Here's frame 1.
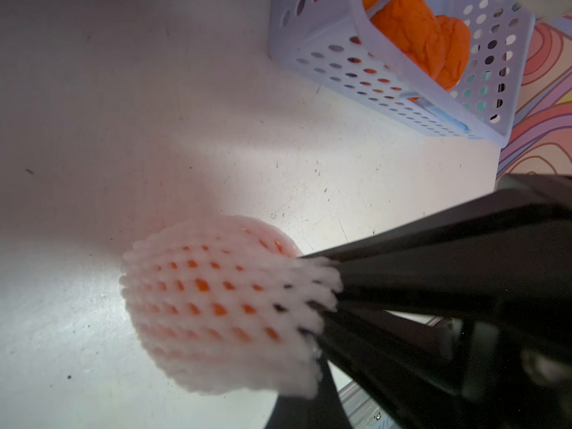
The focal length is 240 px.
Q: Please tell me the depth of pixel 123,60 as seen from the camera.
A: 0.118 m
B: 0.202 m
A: A
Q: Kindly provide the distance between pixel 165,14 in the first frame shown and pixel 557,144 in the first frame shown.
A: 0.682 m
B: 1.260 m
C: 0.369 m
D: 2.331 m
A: A
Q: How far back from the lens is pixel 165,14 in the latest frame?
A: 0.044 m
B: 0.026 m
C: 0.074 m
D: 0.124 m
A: D
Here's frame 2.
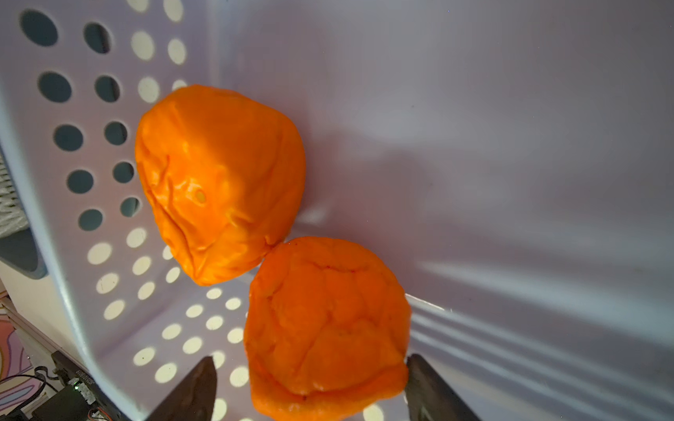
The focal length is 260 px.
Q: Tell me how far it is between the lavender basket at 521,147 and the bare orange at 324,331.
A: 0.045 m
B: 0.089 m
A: B
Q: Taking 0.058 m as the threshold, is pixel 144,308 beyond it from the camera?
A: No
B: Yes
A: B
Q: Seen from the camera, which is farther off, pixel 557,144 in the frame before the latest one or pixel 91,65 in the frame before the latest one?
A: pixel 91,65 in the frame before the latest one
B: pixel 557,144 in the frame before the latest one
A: B
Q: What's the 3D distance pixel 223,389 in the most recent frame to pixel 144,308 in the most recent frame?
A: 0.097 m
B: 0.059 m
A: B
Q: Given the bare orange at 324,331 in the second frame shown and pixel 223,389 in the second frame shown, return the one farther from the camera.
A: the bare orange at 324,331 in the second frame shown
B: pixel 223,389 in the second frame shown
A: B
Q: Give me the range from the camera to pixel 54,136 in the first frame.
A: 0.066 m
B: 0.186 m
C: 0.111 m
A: C
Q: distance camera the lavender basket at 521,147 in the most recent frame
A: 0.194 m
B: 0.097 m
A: B
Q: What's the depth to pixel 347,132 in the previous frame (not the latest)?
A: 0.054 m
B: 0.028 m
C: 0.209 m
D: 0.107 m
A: C
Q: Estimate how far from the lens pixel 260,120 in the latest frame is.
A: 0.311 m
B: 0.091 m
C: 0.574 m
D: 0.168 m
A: B
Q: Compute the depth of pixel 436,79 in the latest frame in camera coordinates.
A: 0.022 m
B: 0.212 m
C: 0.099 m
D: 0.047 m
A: C
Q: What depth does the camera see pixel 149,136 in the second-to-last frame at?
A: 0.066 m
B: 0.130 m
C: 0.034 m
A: B
